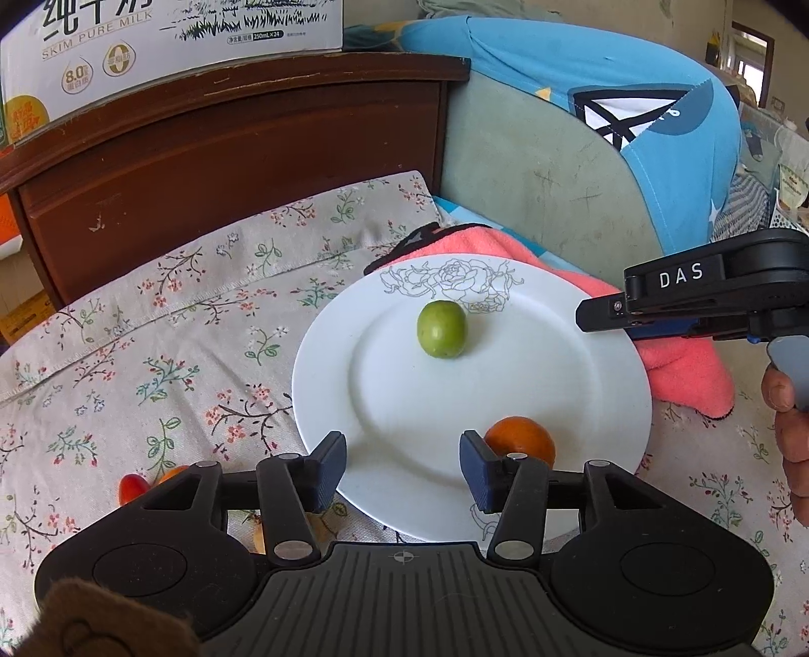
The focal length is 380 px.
Operator: Does the part of the dark wooden headboard at (181, 158) fall inside the right half of the frame?
Robot: no
Operator: If the robot must leave behind whichever item appears nearer the top of the photo, which of the green fruit at (442, 320) or the small orange at (512, 434) does it take?
Robot: the small orange
Operator: If an object at the centre and the dark wooden headboard at (181, 158) were listed from right to left, would the dark wooden headboard at (181, 158) be listed after or before the centre object?
Robot: after
